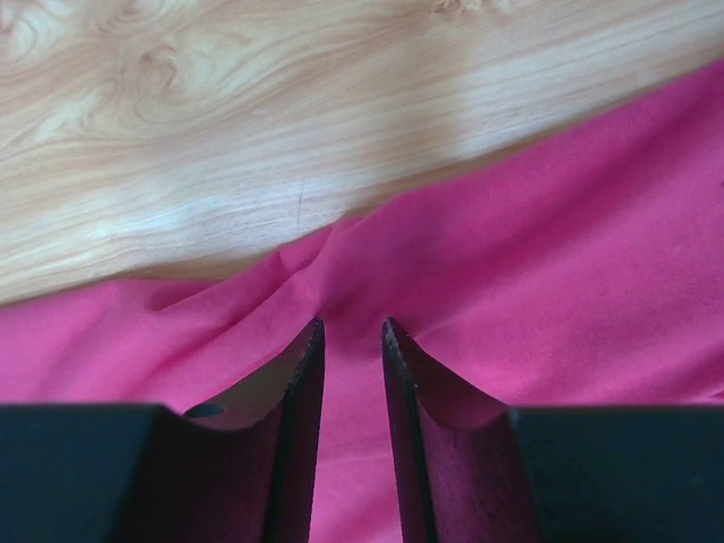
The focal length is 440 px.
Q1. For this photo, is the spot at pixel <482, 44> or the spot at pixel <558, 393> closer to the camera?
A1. spot at pixel <482, 44>

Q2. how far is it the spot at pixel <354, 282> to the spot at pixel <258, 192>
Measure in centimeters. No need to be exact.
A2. 4

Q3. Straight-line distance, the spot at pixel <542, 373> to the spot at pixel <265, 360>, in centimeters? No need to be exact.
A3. 10

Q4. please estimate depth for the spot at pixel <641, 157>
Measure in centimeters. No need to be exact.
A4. 12

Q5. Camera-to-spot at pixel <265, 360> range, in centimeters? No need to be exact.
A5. 16

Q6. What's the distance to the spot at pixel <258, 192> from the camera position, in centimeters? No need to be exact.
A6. 15

